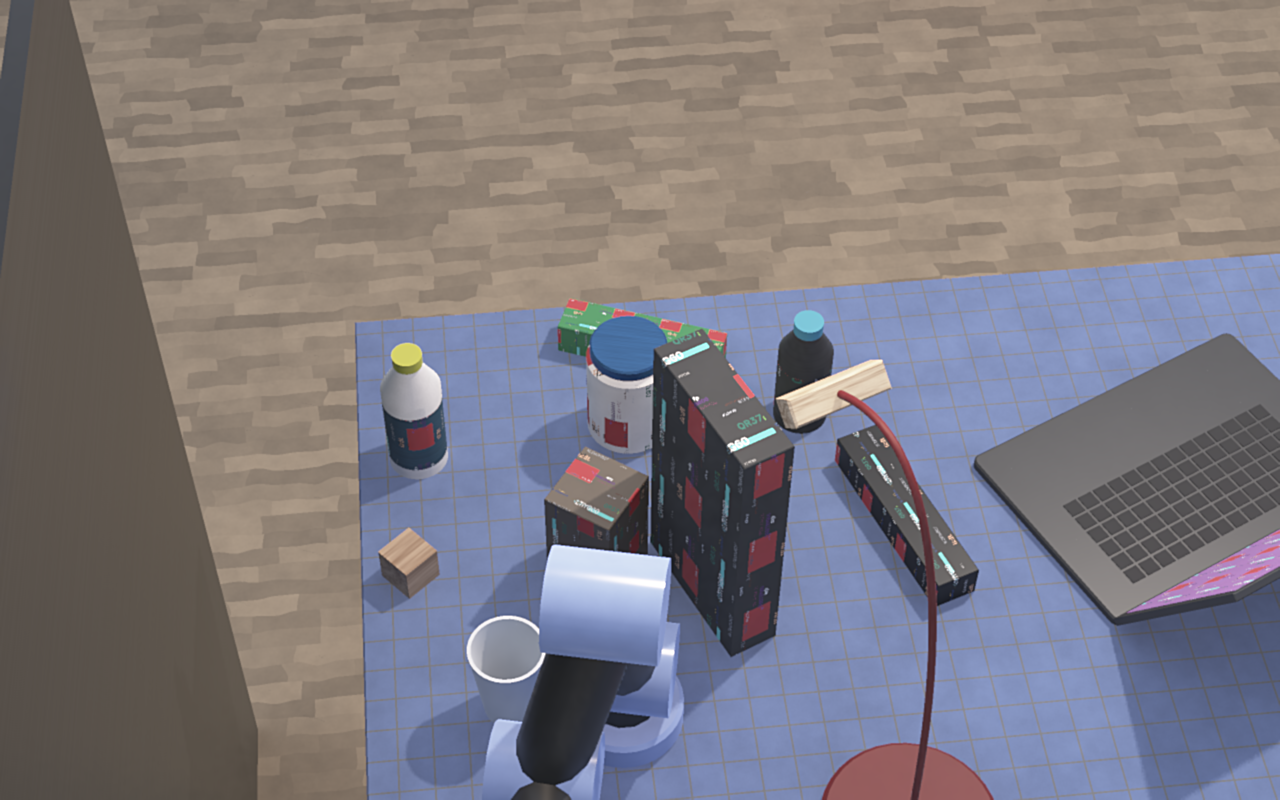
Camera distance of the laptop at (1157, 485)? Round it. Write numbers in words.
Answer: Seven feet
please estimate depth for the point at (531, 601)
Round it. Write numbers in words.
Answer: Seven feet
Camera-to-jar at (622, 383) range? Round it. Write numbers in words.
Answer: Seven feet
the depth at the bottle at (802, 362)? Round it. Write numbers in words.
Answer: Seven feet
